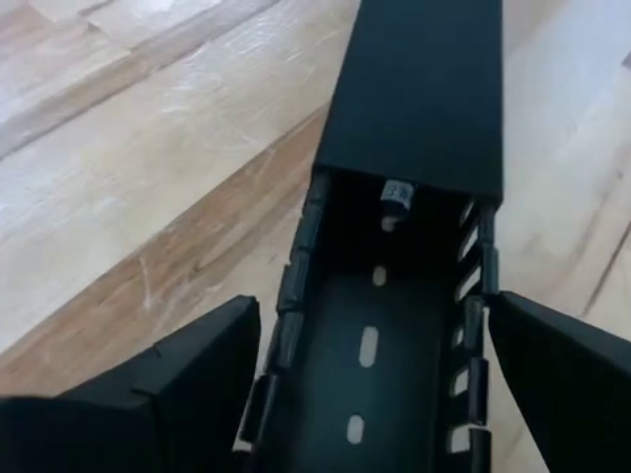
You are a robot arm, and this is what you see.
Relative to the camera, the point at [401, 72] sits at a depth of 0.122 m.
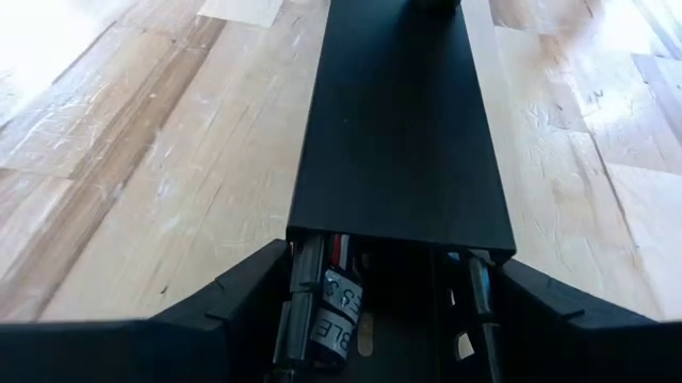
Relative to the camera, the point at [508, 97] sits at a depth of 0.177 m.
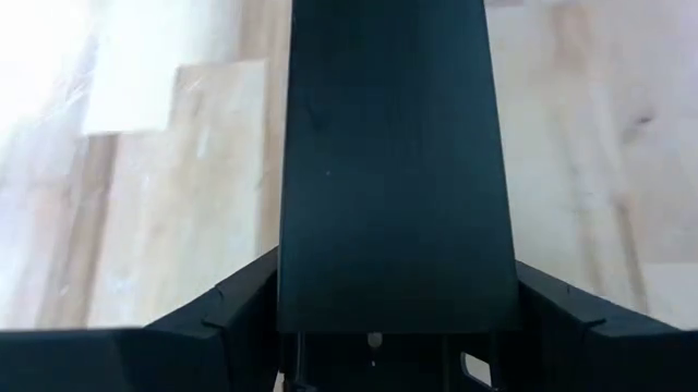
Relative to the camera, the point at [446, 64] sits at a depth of 0.088 m.
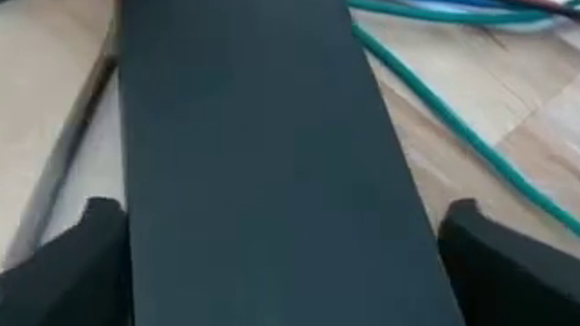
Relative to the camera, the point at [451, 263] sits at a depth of 0.101 m.
